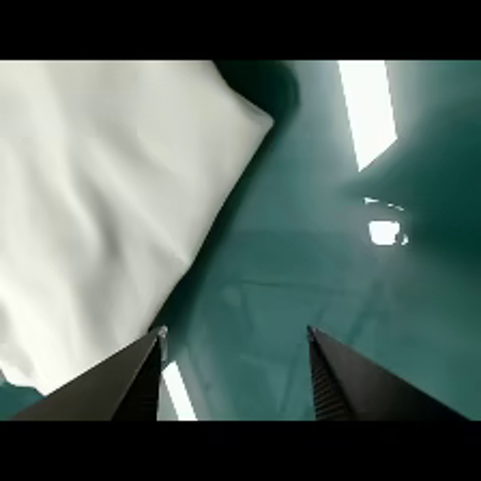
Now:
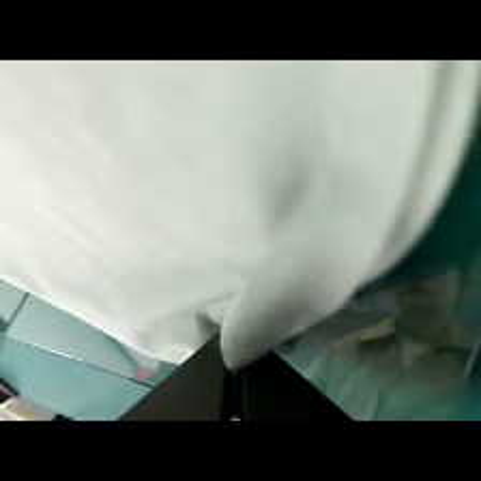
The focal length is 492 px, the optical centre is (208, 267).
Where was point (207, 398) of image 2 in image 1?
on the gripper
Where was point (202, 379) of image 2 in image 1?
on the gripper
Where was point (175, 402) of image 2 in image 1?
on the gripper
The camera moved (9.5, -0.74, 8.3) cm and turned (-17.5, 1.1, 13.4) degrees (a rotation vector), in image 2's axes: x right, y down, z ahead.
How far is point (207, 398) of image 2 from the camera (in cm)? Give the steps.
In image 1: it moves with the camera, so can't triangulate
Depth by eye ~ 11.5 cm
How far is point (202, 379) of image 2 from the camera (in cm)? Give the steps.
In image 1: it moves with the camera, so can't triangulate
Depth by eye ~ 12.4 cm
